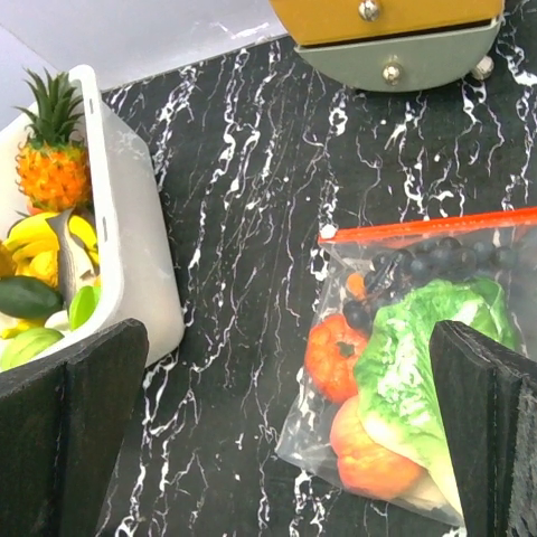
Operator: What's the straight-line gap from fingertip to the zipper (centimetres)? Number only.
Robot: 30
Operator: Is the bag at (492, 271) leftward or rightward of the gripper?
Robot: right
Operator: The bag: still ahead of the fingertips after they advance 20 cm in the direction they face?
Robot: No.
